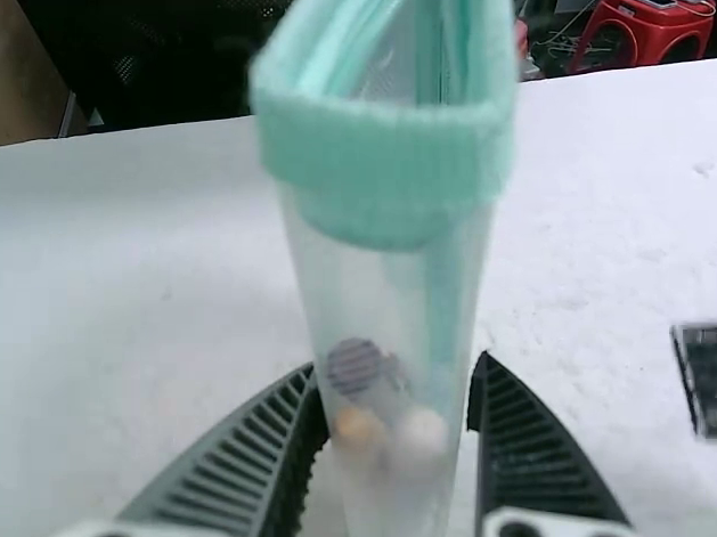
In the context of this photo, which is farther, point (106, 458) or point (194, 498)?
point (106, 458)

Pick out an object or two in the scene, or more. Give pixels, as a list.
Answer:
- dark board [701, 379]

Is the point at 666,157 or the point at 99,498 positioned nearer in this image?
the point at 99,498

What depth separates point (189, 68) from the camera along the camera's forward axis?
2.017 feet

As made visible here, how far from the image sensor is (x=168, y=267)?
0.359m

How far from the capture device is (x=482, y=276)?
341 millimetres

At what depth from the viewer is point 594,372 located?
29.5 centimetres

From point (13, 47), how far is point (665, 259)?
5.022 feet

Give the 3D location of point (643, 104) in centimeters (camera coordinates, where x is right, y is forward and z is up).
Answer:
(27.6, 50.1, 15.9)

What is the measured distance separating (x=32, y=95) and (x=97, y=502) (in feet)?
4.771

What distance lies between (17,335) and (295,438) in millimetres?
295

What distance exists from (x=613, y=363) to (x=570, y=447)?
23.1cm

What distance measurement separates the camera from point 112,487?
0.839 feet

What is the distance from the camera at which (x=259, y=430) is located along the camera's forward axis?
0.336 feet

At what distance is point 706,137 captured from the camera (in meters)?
0.462

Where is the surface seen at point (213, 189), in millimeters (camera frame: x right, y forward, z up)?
(-117, 417, 64)

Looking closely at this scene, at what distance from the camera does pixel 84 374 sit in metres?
0.301

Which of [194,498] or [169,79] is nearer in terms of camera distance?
[194,498]
